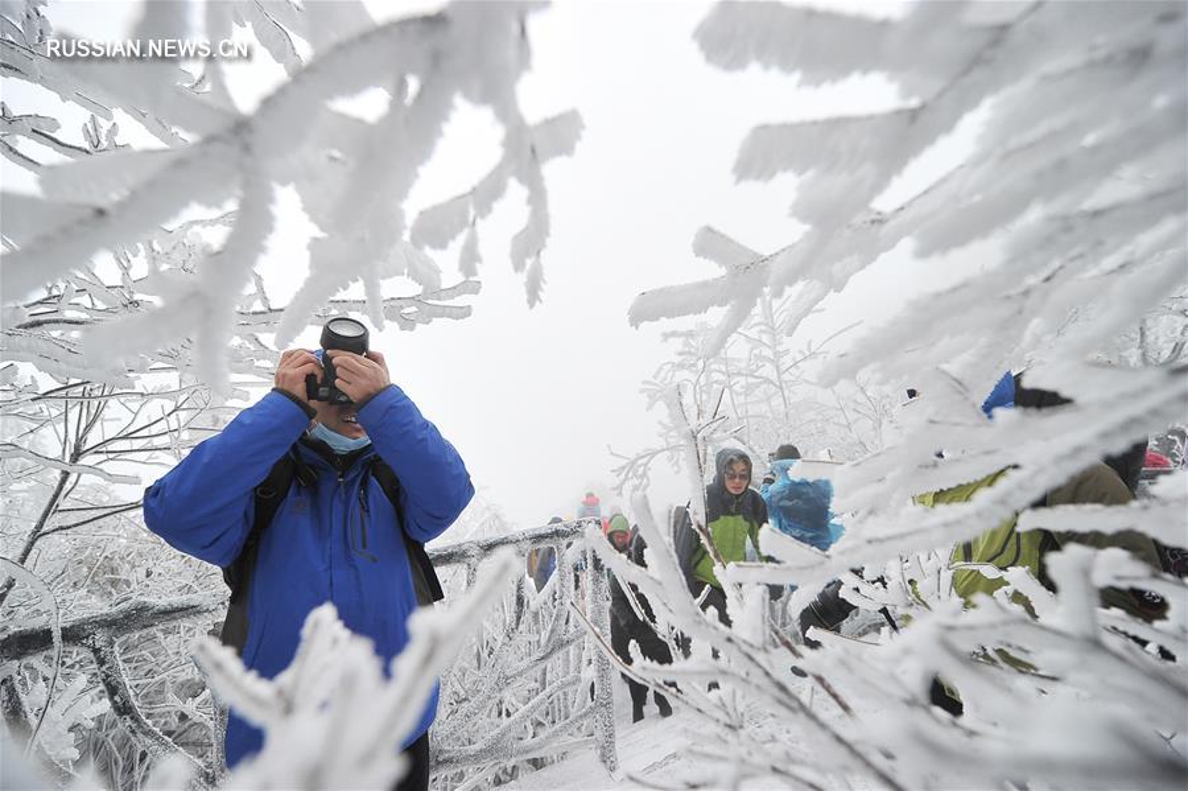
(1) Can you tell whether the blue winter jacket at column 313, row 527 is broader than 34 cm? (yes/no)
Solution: Yes.
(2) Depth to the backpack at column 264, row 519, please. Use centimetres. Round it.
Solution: 114 cm.
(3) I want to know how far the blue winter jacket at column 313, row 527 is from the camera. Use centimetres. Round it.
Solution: 115 cm.
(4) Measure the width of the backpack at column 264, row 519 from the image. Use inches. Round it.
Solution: 14 in.
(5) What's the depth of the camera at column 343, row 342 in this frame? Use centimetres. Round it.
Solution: 115 cm.
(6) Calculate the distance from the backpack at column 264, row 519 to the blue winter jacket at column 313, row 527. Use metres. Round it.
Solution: 0.09 m.
